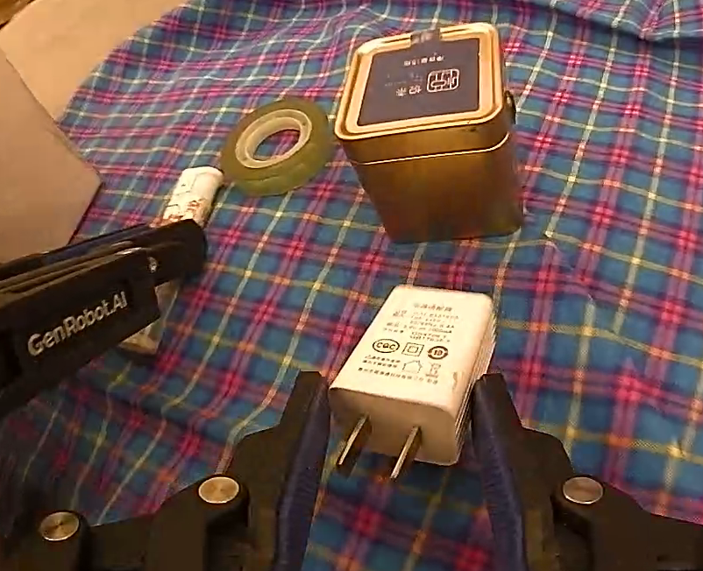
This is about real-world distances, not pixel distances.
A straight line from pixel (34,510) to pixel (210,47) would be 26.1 centimetres long.
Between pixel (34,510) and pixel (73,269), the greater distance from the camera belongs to pixel (34,510).
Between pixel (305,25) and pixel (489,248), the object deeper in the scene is pixel (305,25).
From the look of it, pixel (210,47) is 29.2 centimetres from the camera.
